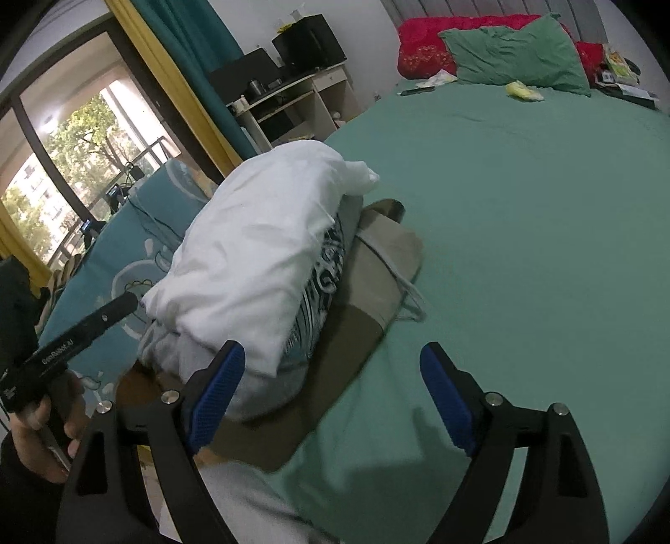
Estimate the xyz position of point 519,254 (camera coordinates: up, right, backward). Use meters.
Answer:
(0.026, 0.203, -0.228)

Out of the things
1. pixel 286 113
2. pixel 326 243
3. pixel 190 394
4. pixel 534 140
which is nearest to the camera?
pixel 190 394

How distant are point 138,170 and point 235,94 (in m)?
0.86

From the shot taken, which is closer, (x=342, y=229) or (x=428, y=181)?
(x=342, y=229)

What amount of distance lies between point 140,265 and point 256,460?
76.6 cm

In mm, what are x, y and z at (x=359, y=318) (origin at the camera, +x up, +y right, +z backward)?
(-35, 22, -220)

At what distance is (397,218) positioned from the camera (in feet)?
0.98

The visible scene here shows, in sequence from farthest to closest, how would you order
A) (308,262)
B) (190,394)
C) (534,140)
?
1. (534,140)
2. (308,262)
3. (190,394)

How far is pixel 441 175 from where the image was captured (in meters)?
0.37

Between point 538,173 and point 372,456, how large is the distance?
43.7 cm

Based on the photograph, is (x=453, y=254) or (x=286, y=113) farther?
(x=286, y=113)

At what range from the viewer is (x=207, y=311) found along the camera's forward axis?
0.483ft

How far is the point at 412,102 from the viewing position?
72.7cm

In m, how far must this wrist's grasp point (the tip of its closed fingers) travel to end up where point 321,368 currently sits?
0.08

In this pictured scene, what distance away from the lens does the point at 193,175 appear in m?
0.76

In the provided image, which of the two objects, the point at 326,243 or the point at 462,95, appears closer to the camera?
the point at 326,243

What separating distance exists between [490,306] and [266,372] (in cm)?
20.4

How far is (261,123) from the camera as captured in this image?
1.33 m

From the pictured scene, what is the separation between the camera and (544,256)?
0.21 m

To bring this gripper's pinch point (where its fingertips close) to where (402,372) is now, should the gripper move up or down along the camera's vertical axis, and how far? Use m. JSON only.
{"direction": "down", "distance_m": 0.046}

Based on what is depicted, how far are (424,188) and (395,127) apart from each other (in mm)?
359

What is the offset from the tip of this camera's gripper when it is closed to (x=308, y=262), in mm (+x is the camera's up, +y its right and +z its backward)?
(47, -17, -33)

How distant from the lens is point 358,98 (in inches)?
60.35

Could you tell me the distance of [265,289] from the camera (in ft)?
0.49

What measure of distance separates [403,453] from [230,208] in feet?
0.77

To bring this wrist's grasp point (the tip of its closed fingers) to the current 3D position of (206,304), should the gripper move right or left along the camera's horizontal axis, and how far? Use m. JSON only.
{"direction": "left", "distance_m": 0.083}

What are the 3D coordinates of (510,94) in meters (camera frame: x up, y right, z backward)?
(0.593, 0.571, -0.519)
